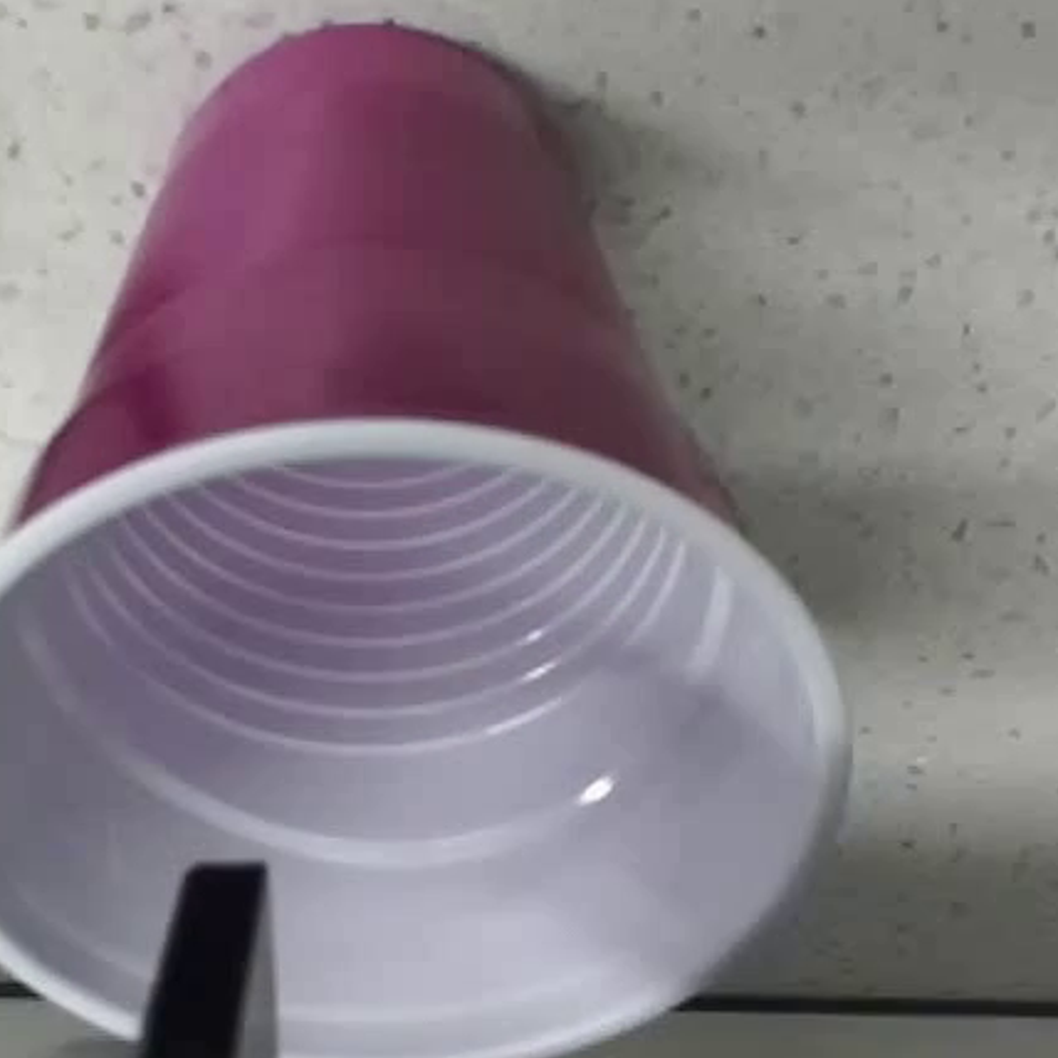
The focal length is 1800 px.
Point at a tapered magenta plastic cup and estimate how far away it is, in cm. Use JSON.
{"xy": [374, 636], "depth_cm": 23.1}
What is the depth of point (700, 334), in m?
0.277
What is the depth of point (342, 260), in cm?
17.6
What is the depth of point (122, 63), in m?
0.245
